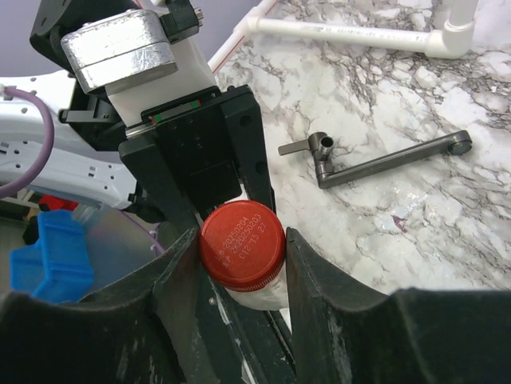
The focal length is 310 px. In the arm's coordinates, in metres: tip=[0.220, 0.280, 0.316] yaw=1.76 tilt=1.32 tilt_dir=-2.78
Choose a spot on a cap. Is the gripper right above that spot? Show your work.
Cap: at (243, 244)
Going straight down, the gripper lands at: (245, 235)
Offset right in the picture ≈ 0.007 m
Offset up in the picture ≈ -0.007 m
Picture right, in the arm's axes = (cos(yaw), sin(yaw)) = (cos(1.76), sin(1.76)) = (-0.188, 0.982)
Picture up, in the arm's axes = (-sin(yaw), cos(yaw)) = (-0.982, -0.188)
Move = offset right × picture right + offset up × picture up = 0.007 × (-0.188, 0.982) + (-0.007) × (-0.982, -0.188) = (0.006, 0.008) m
New position = tip + move = (0.220, 0.280) + (0.006, 0.008) = (0.226, 0.288) m
Distance to move = √(0.006² + 0.008²) = 0.010 m
Lined up (within 0.02 m)? 0.010 < 0.02, so yes
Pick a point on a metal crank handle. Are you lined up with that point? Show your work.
Metal crank handle: at (383, 160)
Going straight down, the gripper lands at: (245, 235)
Offset right in the picture ≈ 0.022 m
Offset up in the picture ≈ 0.157 m
Picture right, in the arm's axes = (cos(yaw), sin(yaw)) = (cos(1.76), sin(1.76)) = (-0.188, 0.982)
Picture up, in the arm's axes = (-sin(yaw), cos(yaw)) = (-0.982, -0.188)
Move = offset right × picture right + offset up × picture up = 0.022 × (-0.188, 0.982) + 0.157 × (-0.982, -0.188) = (-0.158, -0.008) m
New position = tip + move = (0.220, 0.280) + (-0.158, -0.008) = (0.062, 0.272) m
Distance to move = √((-0.158)² + (-0.008)²) = 0.158 m
Lined up (within 0.02 m)? 0.158 ≥ 0.02, so no
